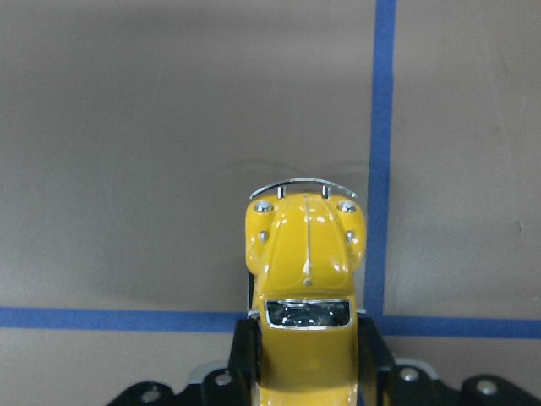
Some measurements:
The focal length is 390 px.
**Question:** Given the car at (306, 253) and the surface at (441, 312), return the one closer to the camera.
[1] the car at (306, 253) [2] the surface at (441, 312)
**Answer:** 1

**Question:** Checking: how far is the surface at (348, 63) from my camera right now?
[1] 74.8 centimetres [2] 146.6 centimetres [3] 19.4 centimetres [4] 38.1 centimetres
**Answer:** 3

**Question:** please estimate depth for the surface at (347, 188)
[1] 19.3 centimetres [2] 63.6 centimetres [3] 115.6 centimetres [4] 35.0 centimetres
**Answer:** 1

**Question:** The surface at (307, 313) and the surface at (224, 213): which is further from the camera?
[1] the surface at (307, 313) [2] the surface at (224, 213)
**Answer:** 2

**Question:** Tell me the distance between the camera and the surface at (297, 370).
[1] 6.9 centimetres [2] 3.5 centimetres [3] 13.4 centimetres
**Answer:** 3

